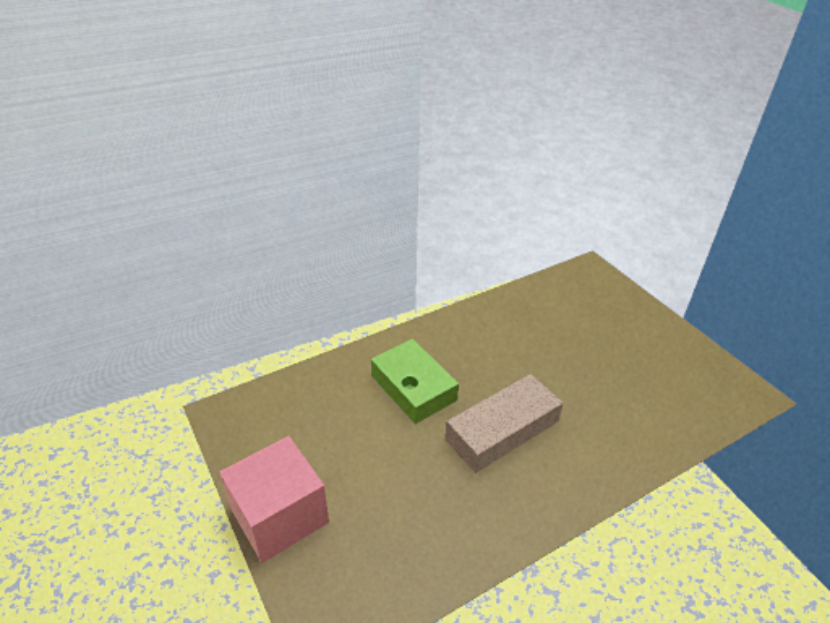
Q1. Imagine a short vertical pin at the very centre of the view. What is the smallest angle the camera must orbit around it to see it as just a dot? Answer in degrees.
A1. 49°

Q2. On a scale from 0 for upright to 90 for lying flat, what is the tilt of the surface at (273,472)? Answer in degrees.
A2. 90°

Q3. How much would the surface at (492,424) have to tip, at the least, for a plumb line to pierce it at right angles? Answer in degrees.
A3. 0°

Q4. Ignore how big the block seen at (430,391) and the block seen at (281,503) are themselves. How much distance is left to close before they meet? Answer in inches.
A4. 5 inches

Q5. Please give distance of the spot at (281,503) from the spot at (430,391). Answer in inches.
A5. 7 inches

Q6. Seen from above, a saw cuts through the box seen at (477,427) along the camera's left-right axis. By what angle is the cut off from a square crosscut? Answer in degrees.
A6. 54°

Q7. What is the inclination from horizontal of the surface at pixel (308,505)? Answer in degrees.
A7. 89°

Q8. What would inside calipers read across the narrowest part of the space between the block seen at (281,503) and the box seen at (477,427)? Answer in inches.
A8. 5 inches

